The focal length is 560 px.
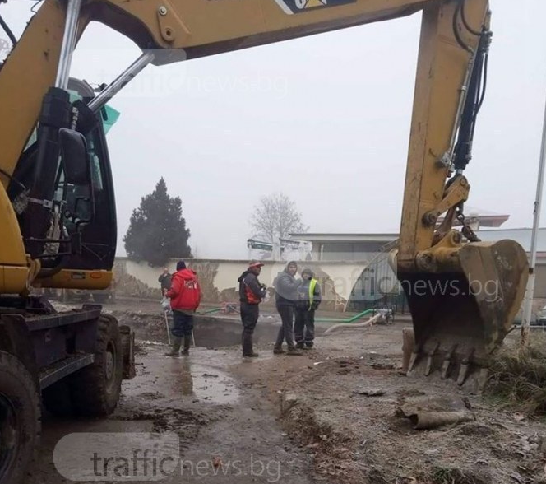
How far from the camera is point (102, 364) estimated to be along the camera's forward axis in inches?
216

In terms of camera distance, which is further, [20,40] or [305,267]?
[305,267]

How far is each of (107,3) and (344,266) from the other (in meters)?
19.8

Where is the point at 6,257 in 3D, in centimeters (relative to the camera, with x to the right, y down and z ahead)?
(-163, 9, 343)

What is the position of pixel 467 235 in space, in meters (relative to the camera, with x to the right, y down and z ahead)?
(2.21, -0.07, 6.39)

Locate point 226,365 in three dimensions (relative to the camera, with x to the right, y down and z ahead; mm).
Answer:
(-767, 2043, 9278)

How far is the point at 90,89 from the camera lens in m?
4.74

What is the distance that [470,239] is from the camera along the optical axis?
249 inches

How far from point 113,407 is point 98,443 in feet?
3.18

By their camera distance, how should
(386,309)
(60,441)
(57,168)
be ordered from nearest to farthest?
(57,168) → (60,441) → (386,309)

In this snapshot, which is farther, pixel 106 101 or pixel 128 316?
pixel 128 316

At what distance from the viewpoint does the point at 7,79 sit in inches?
159

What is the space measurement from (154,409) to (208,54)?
370 centimetres

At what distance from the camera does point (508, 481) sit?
12.0ft

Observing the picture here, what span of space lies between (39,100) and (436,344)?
16.1 feet

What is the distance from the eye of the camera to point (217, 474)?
4142mm

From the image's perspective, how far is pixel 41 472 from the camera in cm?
404

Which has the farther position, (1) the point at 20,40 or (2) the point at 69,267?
(2) the point at 69,267

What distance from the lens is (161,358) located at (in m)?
9.98

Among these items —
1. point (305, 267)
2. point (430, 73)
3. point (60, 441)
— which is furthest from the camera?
point (305, 267)

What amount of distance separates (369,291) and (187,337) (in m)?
13.1

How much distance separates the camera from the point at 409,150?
636cm

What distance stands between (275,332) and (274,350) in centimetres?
542
